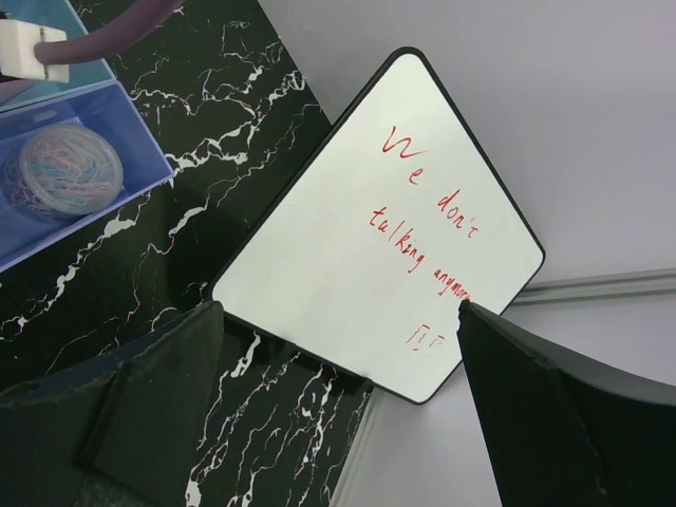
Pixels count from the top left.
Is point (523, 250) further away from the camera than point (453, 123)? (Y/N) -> Y
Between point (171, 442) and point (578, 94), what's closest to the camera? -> point (171, 442)
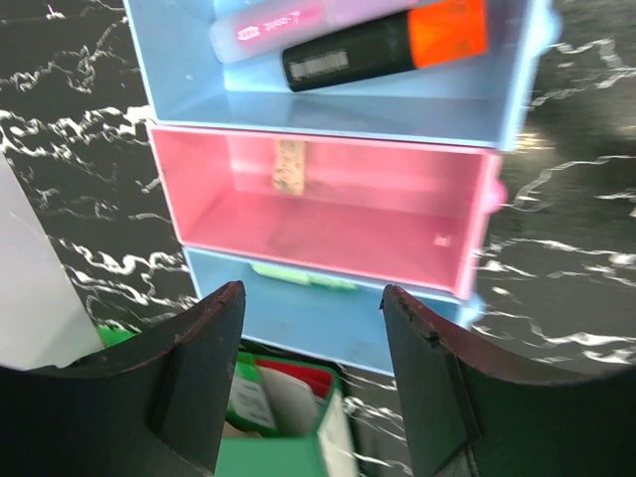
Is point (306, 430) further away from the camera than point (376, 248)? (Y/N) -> Y
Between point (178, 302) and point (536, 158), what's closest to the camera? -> point (536, 158)
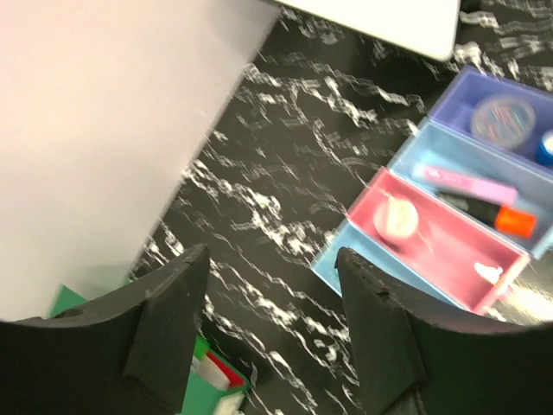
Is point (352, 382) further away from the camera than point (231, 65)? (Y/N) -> N
